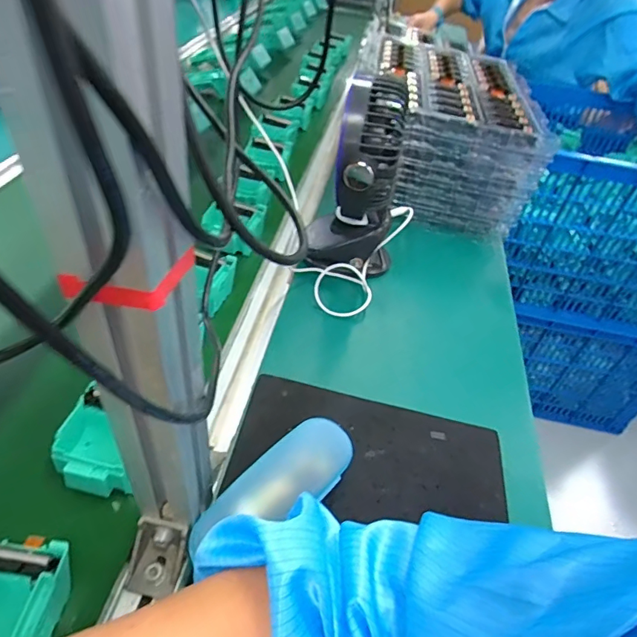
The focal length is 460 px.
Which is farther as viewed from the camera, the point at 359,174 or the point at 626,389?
the point at 626,389

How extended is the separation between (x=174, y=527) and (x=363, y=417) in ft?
0.657

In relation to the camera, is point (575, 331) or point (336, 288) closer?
point (336, 288)

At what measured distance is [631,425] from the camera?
1358mm

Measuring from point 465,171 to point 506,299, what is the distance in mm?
194

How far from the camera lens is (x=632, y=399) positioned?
1293 millimetres

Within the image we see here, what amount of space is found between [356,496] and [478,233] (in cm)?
48.3

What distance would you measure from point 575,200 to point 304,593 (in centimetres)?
98.9

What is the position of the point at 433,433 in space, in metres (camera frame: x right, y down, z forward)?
(0.114, 0.113, 0.459)

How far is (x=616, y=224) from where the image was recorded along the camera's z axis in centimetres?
98.1

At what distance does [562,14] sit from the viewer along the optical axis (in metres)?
1.175

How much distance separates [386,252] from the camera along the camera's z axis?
661mm

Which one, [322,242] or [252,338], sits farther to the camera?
[322,242]

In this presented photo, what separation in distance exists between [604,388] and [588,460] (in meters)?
0.238

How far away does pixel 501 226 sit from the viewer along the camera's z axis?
0.715 m

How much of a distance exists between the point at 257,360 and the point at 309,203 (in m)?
0.338

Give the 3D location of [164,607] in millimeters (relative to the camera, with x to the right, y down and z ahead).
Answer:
(-79, 149, 239)

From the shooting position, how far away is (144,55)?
0.450 ft

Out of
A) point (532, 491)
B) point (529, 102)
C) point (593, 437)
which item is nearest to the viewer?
point (532, 491)

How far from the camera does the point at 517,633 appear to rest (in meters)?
0.193

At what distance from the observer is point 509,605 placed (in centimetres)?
20.6

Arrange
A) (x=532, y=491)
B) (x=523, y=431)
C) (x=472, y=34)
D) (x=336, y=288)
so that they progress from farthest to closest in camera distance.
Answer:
(x=472, y=34) → (x=336, y=288) → (x=523, y=431) → (x=532, y=491)

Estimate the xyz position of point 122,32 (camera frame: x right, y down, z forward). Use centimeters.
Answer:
(-5.2, -7.7, 12.4)
